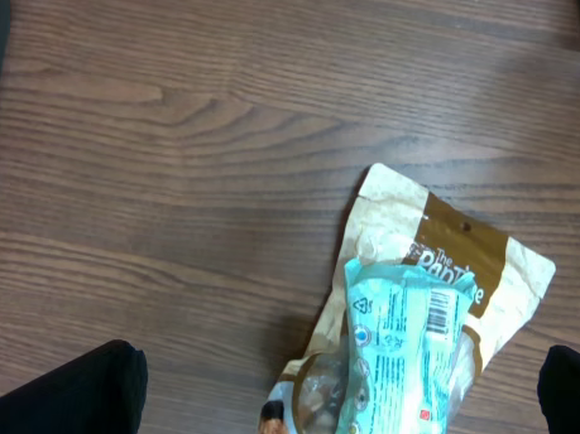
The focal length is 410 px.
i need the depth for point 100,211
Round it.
0.31 m.
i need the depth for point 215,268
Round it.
0.31 m.
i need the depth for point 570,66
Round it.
0.28 m.
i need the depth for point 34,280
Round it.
0.32 m.
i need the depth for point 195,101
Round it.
0.31 m.
